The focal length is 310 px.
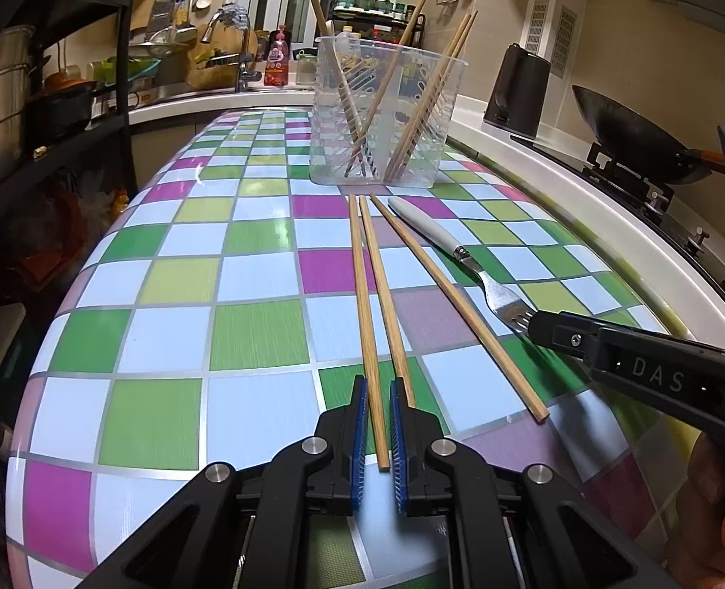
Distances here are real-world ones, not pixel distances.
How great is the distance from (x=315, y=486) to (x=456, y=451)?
0.120 ft

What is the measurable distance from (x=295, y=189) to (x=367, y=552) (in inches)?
11.53

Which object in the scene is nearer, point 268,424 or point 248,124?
point 268,424

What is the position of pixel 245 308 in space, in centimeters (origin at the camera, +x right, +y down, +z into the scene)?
(-6.3, 0.7, 16.1)

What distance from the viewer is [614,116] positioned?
0.341 meters

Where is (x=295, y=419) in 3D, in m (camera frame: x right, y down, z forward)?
(-0.027, 0.050, 0.117)

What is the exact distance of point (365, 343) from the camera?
15.1 centimetres

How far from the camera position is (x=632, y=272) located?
0.241 m

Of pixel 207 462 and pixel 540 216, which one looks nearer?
pixel 207 462

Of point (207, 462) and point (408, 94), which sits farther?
point (408, 94)

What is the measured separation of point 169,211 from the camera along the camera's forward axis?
231 mm

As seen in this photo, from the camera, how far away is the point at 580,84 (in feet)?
2.318

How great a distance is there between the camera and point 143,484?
80 mm

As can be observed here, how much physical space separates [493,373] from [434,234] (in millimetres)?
123

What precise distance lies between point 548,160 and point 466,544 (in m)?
0.564

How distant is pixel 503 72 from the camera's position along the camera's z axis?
0.582 meters

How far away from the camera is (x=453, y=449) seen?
0.232 feet

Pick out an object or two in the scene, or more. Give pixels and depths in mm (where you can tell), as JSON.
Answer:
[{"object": "checkered table", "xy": [151, 333], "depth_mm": 136}, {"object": "dark shelf rack", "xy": [66, 149]}]
